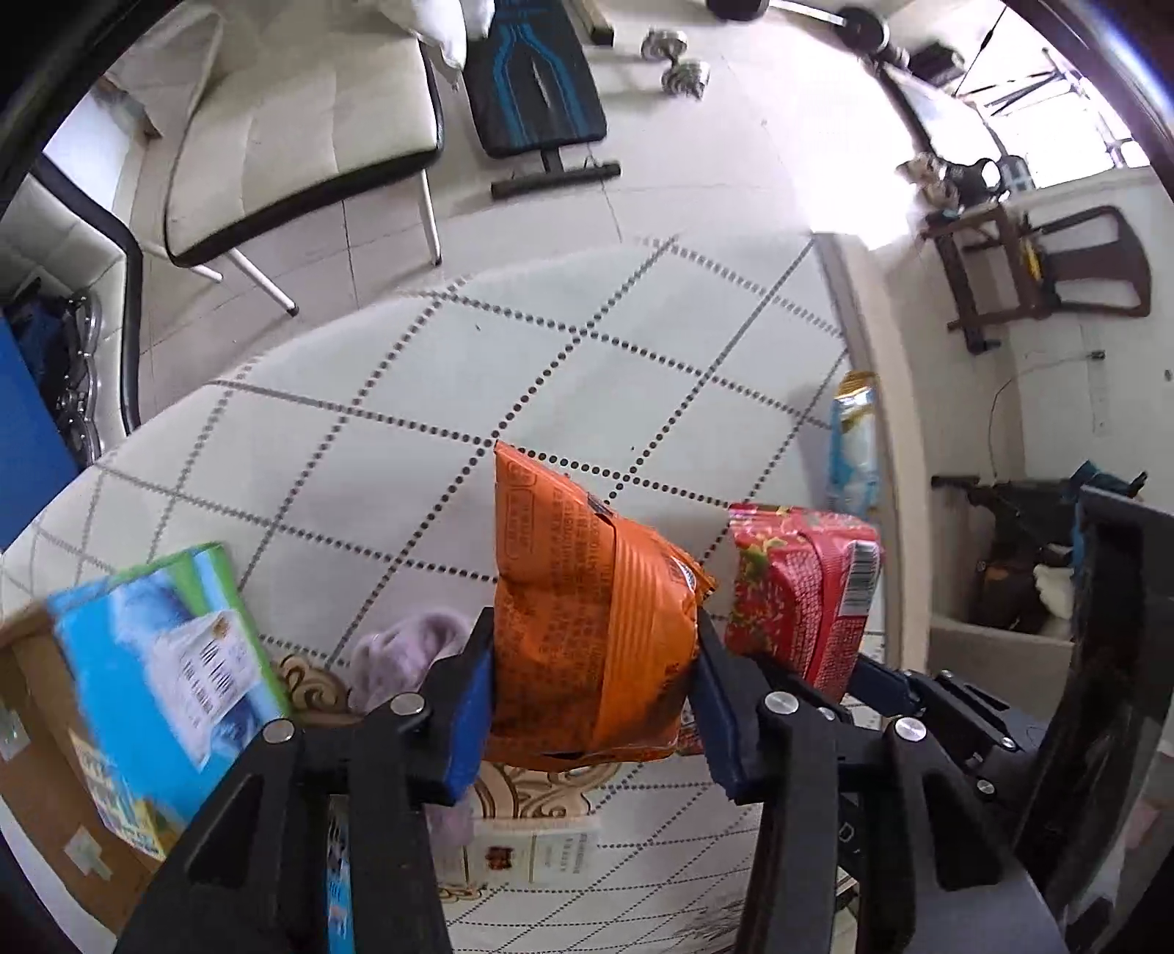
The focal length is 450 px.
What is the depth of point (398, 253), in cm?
79.1
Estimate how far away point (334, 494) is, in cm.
16.8
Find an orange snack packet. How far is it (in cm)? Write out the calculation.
Pixel: (587, 602)
Edges: (494, 605), (699, 612)
Size in the image = sqrt((699 - 494)**2 + (612 - 605)**2) = 205 px
Real size ~ 4.8 cm
Distance from the camera = focal length * real size / size in the image = 450 * 4.8 / 205 = 10.5 cm
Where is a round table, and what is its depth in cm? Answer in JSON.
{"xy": [513, 368], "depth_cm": 18.0}
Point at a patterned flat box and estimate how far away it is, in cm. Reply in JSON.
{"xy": [536, 822], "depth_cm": 20.7}
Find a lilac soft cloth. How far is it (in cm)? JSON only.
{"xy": [411, 646], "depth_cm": 15.5}
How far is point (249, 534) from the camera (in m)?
0.16
